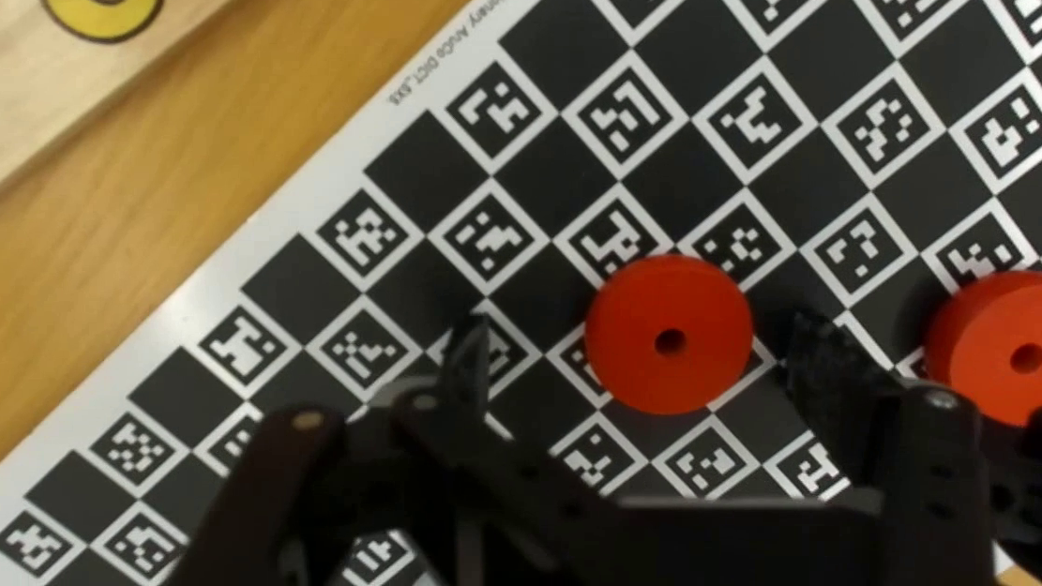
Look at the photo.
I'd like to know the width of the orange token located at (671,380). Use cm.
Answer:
~3.7 cm
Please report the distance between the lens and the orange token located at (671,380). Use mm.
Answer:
~155 mm
